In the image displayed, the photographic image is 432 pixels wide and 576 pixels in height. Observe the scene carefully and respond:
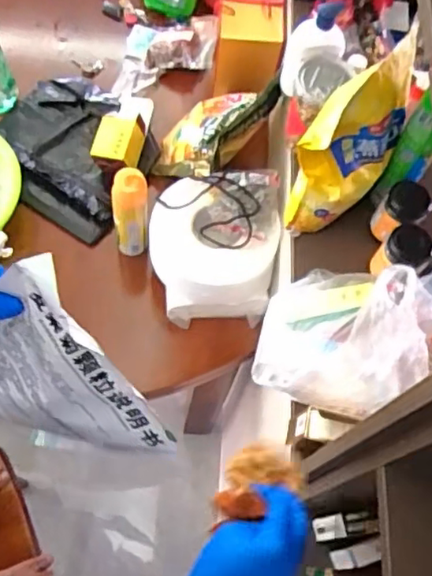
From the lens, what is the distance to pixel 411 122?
841mm

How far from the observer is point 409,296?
0.75m

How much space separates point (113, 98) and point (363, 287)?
0.75 m

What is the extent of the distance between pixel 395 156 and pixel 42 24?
1.05 metres

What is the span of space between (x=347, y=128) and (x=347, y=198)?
0.11m

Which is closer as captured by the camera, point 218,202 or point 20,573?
point 218,202

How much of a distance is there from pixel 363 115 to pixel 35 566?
3.359 feet

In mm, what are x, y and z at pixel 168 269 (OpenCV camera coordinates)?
(-85, -34, 1063)

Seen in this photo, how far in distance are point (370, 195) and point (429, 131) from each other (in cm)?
15.6

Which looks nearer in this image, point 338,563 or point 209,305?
point 338,563

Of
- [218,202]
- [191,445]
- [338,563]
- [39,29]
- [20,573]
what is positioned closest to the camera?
[338,563]

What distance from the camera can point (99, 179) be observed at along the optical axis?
49.19 inches

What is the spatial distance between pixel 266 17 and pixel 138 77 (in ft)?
1.07

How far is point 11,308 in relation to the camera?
44.9cm

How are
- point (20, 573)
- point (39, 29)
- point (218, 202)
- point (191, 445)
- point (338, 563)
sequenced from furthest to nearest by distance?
point (191, 445) > point (39, 29) > point (20, 573) > point (218, 202) > point (338, 563)

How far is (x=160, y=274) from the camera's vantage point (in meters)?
1.07

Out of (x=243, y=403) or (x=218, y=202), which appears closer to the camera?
(x=218, y=202)

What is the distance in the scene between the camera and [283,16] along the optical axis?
121.8cm

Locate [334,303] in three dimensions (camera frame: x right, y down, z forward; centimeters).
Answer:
(16.8, 2.2, 87.2)

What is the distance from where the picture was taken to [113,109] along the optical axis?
128.3 cm

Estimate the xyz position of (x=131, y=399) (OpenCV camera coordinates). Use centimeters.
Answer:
(-6.1, 8.0, 43.1)

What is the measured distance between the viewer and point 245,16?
1229 mm

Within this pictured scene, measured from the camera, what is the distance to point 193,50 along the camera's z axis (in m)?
1.33
